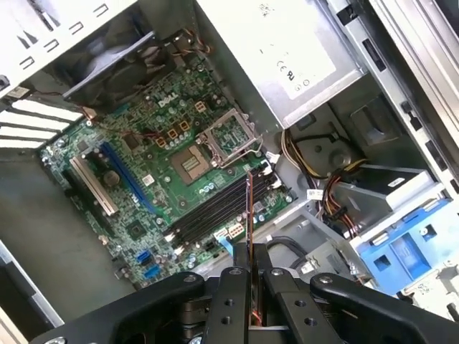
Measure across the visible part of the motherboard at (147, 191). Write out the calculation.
True size ≈ 24.6 cm
Edges: (92, 228), (250, 124)
Apparent size = √((250 - 92)² + (228 - 124)²) = 189 px
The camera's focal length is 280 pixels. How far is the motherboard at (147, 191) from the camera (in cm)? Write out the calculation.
Depth = focal length × true size / apparent size = 280 × 24.6 / 189 = 36.4 cm
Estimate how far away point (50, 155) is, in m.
0.36
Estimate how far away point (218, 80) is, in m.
0.36
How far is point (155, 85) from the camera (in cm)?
35.9
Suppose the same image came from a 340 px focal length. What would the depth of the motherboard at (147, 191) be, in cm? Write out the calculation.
Depth = focal length × true size / apparent size = 340 × 24.6 / 189 = 44.3 cm
